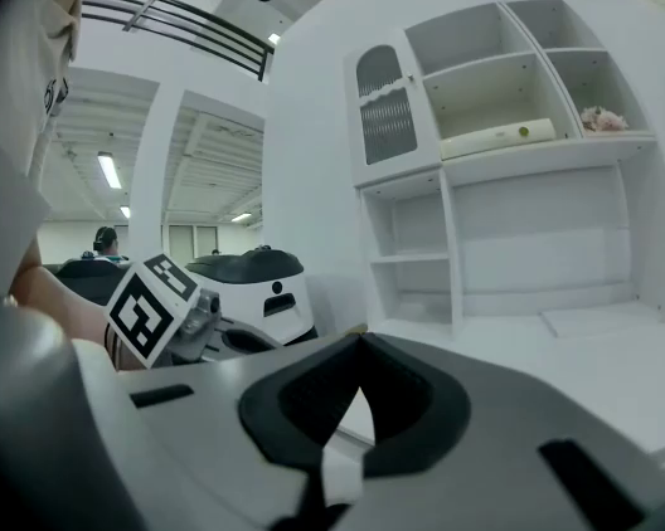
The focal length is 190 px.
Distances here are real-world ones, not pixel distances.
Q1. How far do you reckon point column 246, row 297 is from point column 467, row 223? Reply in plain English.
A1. Straight-line distance, point column 246, row 297 to point column 467, row 223: 0.880 m.

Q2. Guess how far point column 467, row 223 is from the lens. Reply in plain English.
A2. The distance from the camera to point column 467, row 223 is 0.580 m.

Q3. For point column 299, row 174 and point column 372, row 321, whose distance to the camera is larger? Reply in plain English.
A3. Given point column 299, row 174 and point column 372, row 321, the farther one from the lens is point column 299, row 174.

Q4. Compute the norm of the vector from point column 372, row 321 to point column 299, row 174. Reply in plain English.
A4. Straight-line distance, point column 372, row 321 to point column 299, row 174: 1.028 m.

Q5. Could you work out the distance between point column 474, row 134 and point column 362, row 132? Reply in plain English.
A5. In the real scene, point column 474, row 134 and point column 362, row 132 are separated by 0.362 m, point to point.

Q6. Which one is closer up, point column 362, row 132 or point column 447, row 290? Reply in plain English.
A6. Between point column 447, row 290 and point column 362, row 132, the nearer to the camera turns out to be point column 362, row 132.

